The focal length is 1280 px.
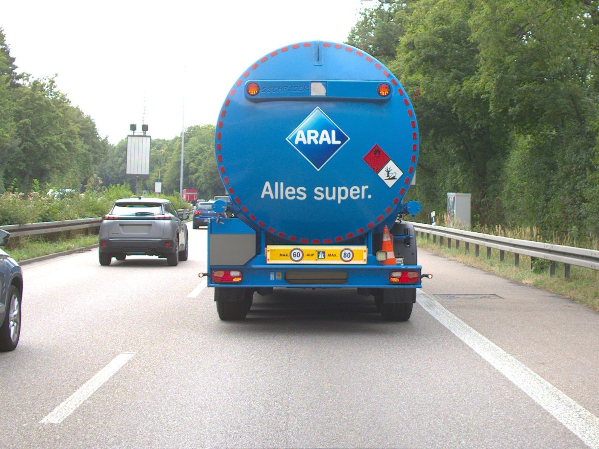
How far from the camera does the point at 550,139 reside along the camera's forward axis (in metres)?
46.4

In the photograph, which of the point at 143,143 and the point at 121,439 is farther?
the point at 143,143

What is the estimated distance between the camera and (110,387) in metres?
10.6

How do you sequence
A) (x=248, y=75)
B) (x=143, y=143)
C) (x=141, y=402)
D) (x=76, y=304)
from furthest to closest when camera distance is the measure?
(x=143, y=143) > (x=76, y=304) > (x=248, y=75) > (x=141, y=402)

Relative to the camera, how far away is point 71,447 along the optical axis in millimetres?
8046

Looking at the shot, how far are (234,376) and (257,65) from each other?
4130mm

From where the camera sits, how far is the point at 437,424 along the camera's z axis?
898 cm

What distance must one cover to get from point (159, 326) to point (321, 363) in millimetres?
3970

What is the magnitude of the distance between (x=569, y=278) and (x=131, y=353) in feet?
42.7

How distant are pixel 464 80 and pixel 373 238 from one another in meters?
28.0

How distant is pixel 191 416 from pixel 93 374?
236 cm

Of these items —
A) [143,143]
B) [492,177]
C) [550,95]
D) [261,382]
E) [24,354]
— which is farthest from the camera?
[143,143]

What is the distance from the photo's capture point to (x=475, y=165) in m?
57.3

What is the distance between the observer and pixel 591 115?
36334mm

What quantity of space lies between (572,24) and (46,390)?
2180cm

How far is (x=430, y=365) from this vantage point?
475 inches

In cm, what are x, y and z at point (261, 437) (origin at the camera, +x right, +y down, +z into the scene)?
(-26, 141, 854)

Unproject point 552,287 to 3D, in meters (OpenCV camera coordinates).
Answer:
(4.56, 1.14, 23.10)

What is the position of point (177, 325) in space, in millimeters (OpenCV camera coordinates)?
(-1495, 1236, 15754)

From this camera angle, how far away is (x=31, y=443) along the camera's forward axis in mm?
8126

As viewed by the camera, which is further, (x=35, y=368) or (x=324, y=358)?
(x=324, y=358)

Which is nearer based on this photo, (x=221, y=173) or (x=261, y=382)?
(x=261, y=382)

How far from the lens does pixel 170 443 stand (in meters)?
8.22
